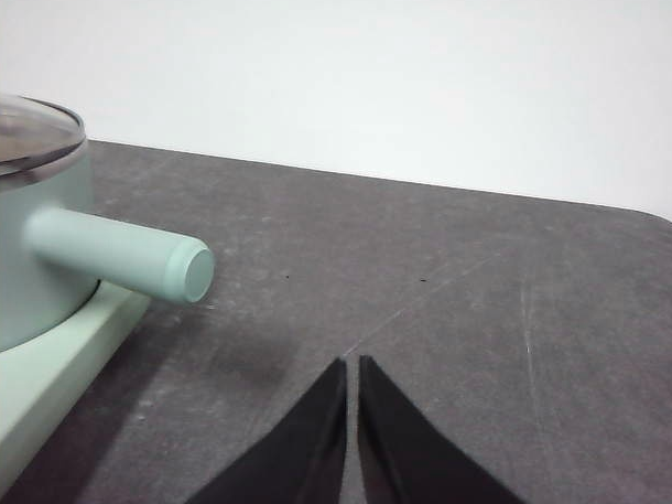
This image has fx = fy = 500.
**Question:** So how far away from us is the point at (405, 385) in this picture?
(1) 0.541 meters
(2) 0.338 meters
**Answer:** 2

**Question:** What's the z-distance of the point at (305, 208) from the camera?
(1) 0.287 meters
(2) 0.599 meters
**Answer:** 2

**Question:** In this picture, how far from the camera is the point at (588, 248)?
(1) 0.584 meters
(2) 0.166 meters
(3) 0.311 meters
(4) 1.096 meters
**Answer:** 1

